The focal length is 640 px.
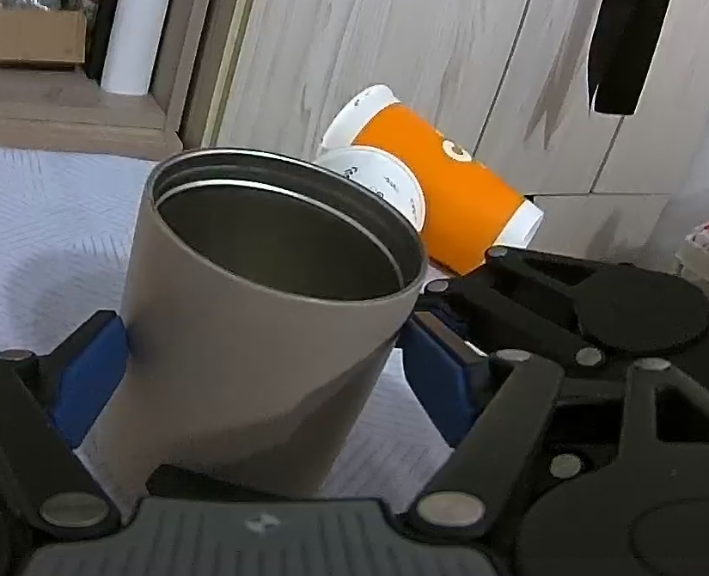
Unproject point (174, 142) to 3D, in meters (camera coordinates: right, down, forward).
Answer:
(-0.197, -0.159, 0.673)

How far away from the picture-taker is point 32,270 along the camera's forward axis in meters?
0.264

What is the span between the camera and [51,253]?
280 millimetres

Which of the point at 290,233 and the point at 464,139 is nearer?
the point at 290,233

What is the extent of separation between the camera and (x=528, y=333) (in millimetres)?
179

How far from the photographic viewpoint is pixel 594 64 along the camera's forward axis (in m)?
0.795

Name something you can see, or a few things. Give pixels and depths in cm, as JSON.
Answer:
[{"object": "orange paper cup", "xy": [449, 194], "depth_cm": 37.6}, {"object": "taupe metal cup", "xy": [251, 315], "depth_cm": 12.8}]

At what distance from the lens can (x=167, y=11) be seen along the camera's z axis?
0.664m

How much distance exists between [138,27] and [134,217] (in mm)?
429

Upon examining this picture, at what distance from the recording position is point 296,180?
0.595ft

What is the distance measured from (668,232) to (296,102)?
105.8 cm

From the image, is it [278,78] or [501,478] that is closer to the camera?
[501,478]

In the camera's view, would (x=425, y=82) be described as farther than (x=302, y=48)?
Yes

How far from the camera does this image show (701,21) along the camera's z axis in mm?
1050

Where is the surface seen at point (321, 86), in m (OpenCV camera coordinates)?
(-0.034, -0.222, 0.685)

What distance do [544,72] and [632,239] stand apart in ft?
2.117

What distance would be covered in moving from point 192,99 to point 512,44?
0.427 m

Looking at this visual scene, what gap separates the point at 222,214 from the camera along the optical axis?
0.584 feet
